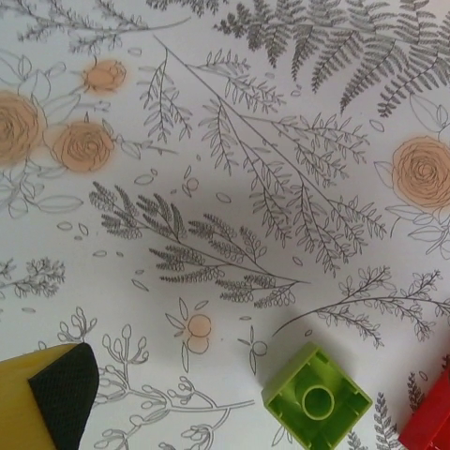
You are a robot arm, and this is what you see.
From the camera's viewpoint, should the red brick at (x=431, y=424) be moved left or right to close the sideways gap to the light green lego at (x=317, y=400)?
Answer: left
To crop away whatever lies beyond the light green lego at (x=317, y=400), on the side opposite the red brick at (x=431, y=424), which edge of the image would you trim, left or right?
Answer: left
